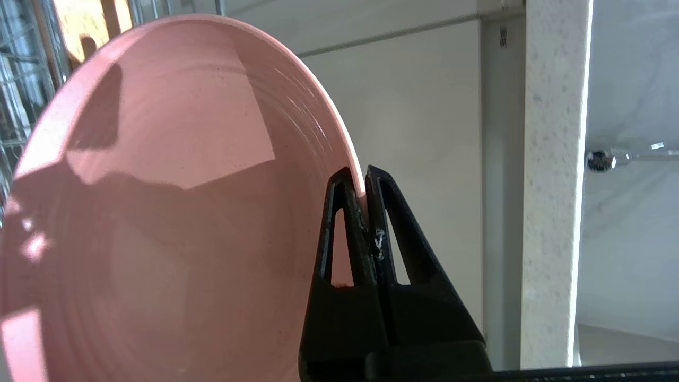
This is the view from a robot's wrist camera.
The large flat pale-pink oval plate near [159, 213] further away than the spot at [653, 290]? Reply YES or NO.
NO
What depth does the camera see the spot at [199, 126] at? Reply in plain English.
Around 178 mm.
What's the camera's distance to the spot at [463, 51]? Reply in plain English.
Roughly 300 mm.
